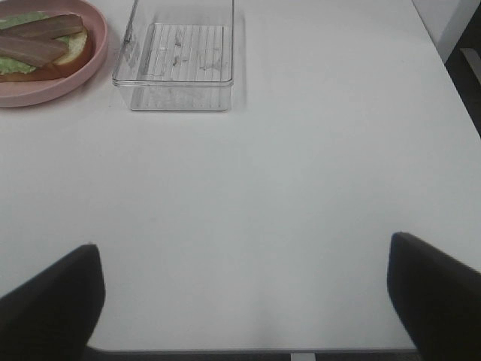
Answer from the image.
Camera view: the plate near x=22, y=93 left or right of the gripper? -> Left
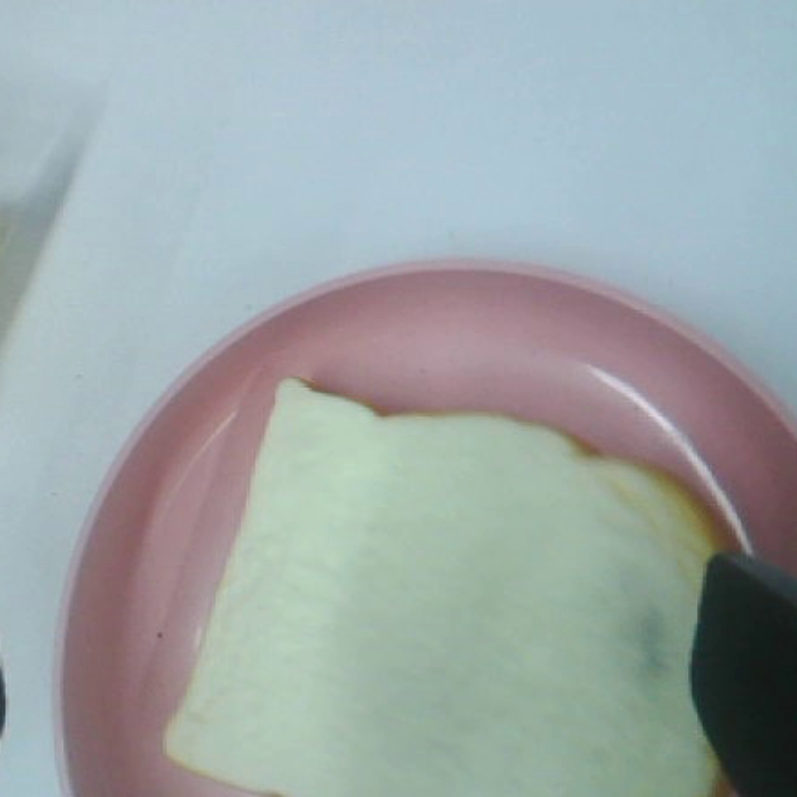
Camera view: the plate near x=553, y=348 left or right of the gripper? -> Right
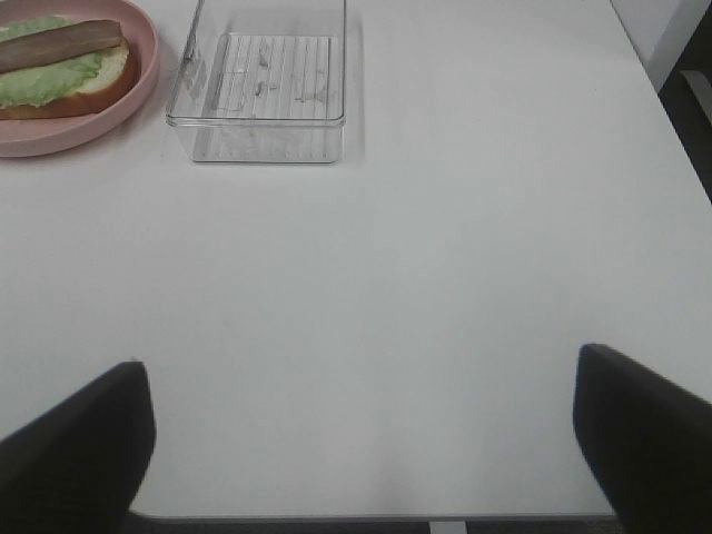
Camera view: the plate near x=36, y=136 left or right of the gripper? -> Left
